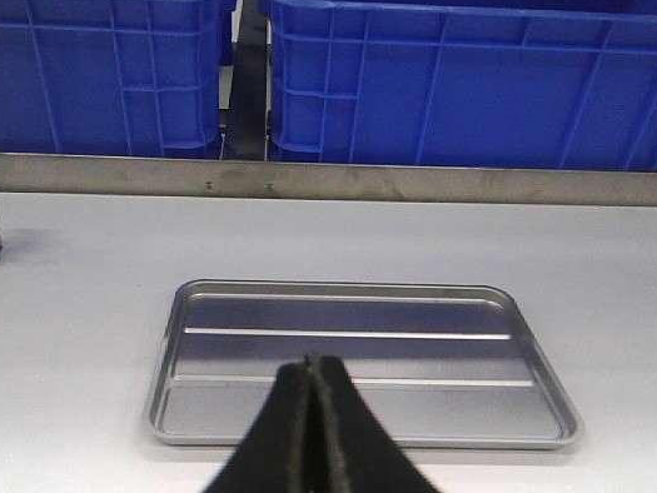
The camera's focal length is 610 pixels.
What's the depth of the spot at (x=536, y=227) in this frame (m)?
0.570 metres

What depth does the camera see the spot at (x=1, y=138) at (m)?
0.548 metres

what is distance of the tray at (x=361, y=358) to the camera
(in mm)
392 millimetres

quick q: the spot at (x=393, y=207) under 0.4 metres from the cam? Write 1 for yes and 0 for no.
0

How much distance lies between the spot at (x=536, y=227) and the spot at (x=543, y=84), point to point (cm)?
12.5 centimetres

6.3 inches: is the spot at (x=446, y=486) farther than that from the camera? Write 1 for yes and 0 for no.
1

